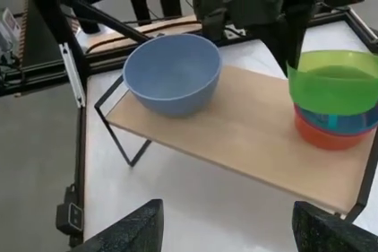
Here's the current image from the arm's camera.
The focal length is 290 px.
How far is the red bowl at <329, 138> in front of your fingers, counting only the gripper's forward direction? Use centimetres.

About 27.1 centimetres.

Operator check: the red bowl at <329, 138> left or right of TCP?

Right.

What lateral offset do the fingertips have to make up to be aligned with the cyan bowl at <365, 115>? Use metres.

Right 0.194 metres.

